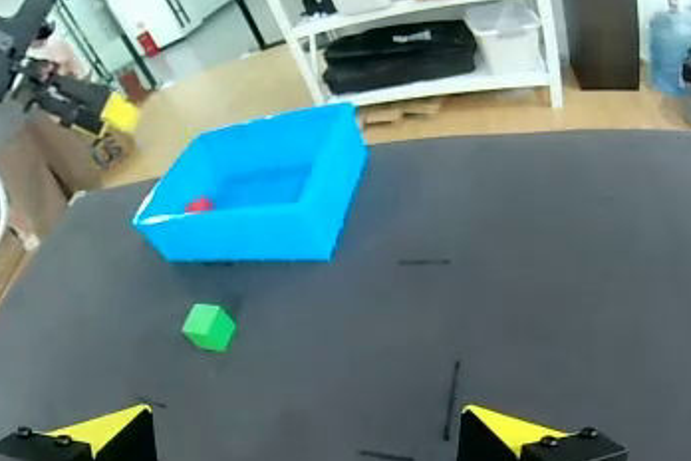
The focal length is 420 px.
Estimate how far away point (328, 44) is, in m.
1.880
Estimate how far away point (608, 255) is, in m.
0.276
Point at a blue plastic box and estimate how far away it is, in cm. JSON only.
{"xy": [278, 177], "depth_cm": 50.7}
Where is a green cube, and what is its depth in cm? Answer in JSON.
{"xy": [209, 326], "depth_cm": 35.0}
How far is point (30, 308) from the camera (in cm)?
56.1
